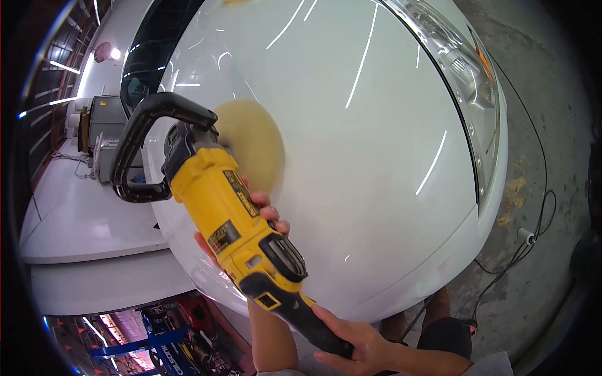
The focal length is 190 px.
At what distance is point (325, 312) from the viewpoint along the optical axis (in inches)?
7.65

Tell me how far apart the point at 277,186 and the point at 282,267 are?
0.593ft

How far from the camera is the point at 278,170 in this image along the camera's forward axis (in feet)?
1.081

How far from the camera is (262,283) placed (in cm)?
17.2

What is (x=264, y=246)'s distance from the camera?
18.8 cm

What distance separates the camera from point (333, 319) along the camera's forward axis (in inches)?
7.52

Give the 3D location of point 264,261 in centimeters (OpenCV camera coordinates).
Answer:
(-4.7, 7.6, 18.3)

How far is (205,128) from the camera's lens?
0.744 ft

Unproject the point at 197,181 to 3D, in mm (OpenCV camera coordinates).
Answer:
(-127, -6, 191)

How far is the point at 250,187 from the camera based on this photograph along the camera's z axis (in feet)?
1.111

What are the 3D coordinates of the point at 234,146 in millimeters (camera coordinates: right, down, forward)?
(-138, -73, 327)

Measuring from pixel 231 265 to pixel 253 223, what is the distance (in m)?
0.052

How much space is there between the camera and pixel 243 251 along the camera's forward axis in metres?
0.181

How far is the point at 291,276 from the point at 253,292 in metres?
0.045

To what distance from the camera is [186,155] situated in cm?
18.8
